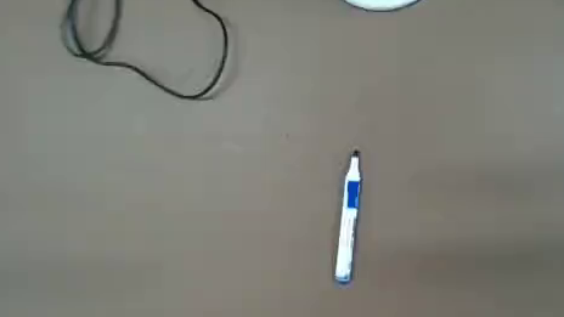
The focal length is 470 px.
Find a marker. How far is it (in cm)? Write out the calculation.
Position in the image: (351, 199)
Edges: (342, 282), (356, 150)
Apparent span = sqrt((356 - 342)^2 + (282 - 150)^2) = 133 px
Physical span: about 13.7 cm
Depth = focal length * physical span / apparent span = 470 * 13.7 / 133 = 48.4 cm
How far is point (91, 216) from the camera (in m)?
0.491
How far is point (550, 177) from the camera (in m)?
0.475
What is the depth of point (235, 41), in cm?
46.2
